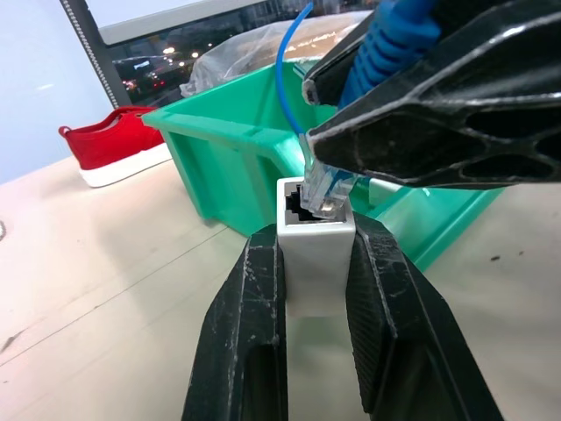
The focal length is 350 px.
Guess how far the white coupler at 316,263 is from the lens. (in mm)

Roughly 80 millimeters.

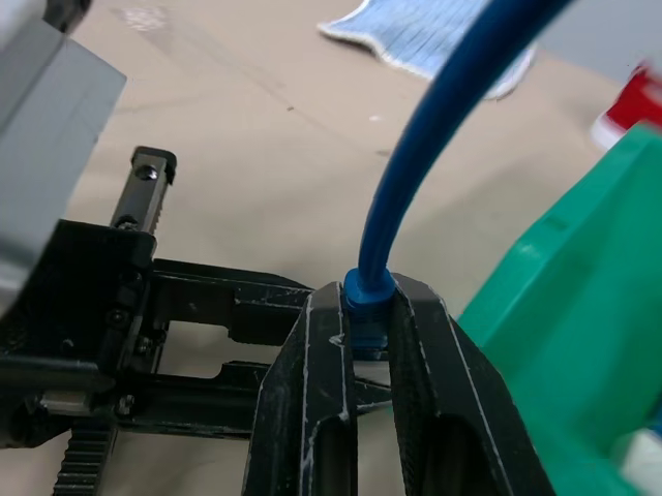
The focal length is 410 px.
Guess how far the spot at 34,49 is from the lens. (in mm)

Roughly 68 millimeters.

